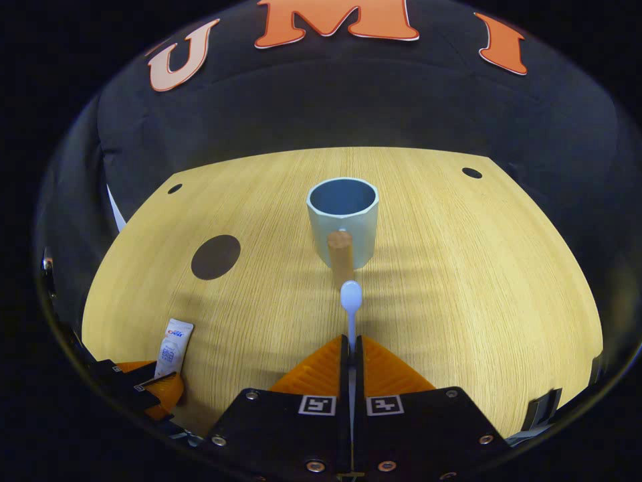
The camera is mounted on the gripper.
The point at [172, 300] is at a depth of 10.1 in.
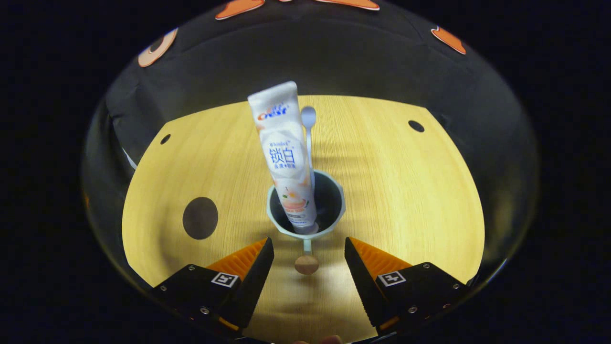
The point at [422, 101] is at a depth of 13.4 in.
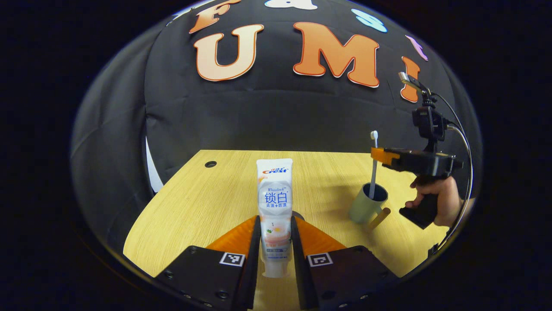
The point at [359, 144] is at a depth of 24.0 in.
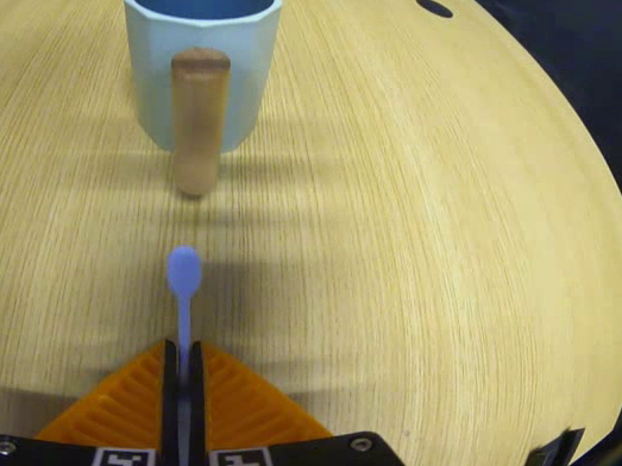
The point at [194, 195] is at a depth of 7.6 in.
